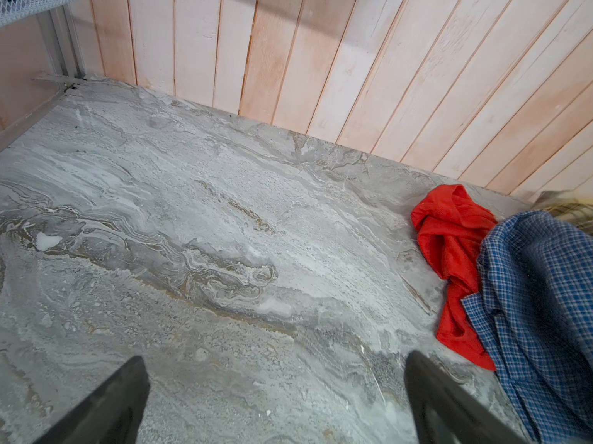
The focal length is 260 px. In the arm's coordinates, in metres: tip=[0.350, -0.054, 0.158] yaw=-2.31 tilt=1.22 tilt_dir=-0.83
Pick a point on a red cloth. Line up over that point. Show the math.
Red cloth: pixel (451, 223)
Spot straight below the gripper: (226, 425)
Error right in the image ≈ 0.283 m
Error up in the image ≈ 0.215 m
Image right, in the arm's axes = (cos(yaw), sin(yaw)) = (cos(-2.31), sin(-2.31)) = (-0.674, -0.739)
Image up, in the arm's axes = (-sin(yaw), cos(yaw)) = (0.739, -0.674)
Move = error right · image right + error up · image up = 0.283 · (-0.674, -0.739) + 0.215 · (0.739, -0.674) = (-0.032, -0.354) m
Goal = tip + move = (0.350, -0.054) + (-0.032, -0.354) = (0.318, -0.408) m
Distance to move = √((-0.032)² + (-0.354)²) = 0.355 m
Lined up to begin with (within 0.02 m)? 0.355 ≥ 0.02, so no
